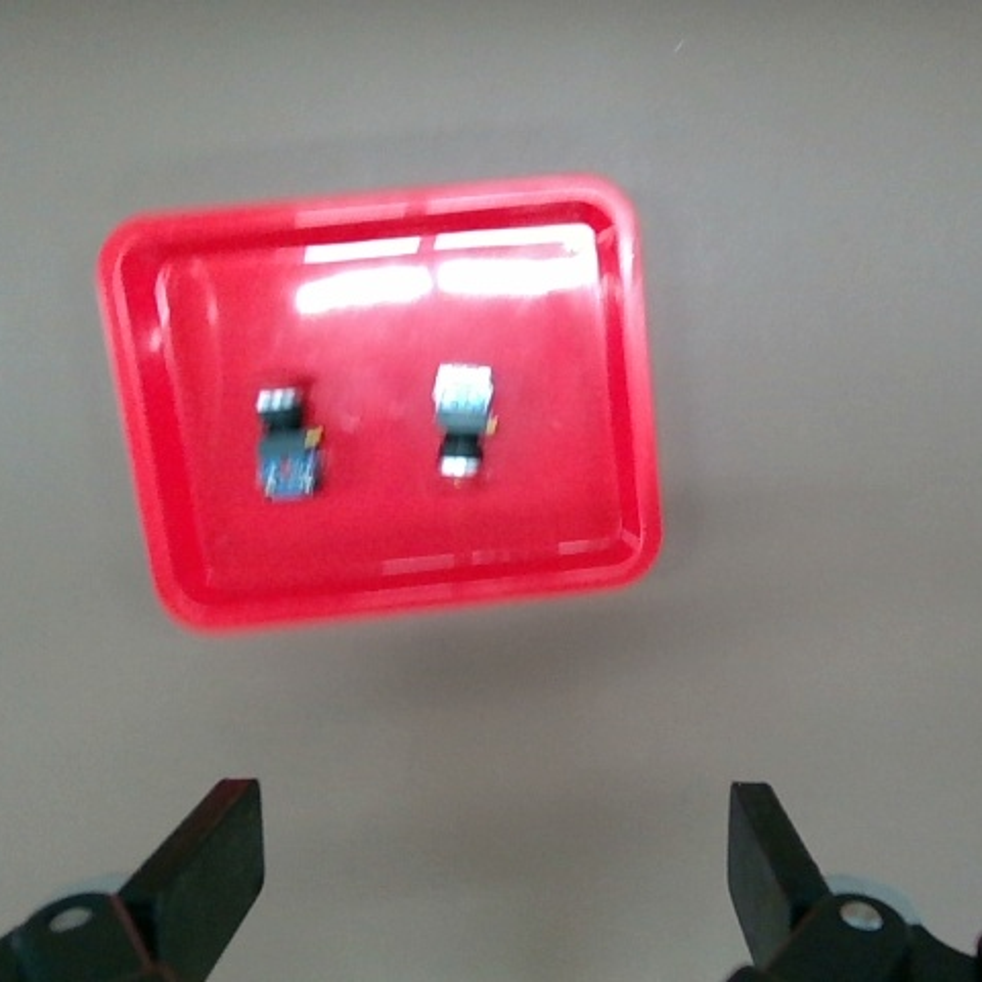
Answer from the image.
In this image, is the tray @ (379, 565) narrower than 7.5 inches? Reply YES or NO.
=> NO
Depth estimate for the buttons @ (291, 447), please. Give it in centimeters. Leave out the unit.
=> 49.6
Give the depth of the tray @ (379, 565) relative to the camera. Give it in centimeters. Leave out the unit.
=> 54.5
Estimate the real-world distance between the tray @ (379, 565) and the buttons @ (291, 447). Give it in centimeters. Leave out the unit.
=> 10.3
